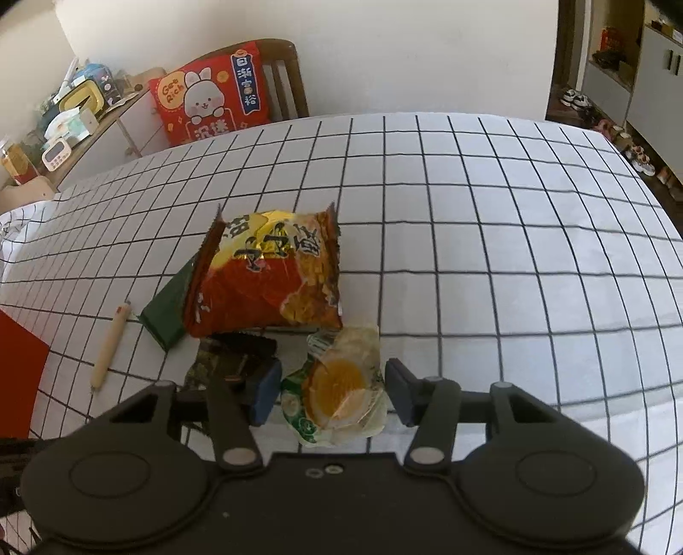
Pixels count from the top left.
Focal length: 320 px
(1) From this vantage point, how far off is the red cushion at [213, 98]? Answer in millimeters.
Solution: Looks like 728 mm.
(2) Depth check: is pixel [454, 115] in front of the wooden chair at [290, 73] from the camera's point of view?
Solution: yes
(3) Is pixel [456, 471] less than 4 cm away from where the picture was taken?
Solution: no
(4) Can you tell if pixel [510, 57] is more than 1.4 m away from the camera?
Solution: no
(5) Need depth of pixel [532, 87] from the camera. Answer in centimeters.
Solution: Close to 71.8 cm.
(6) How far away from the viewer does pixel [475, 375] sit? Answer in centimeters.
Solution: Close to 16.5 cm.
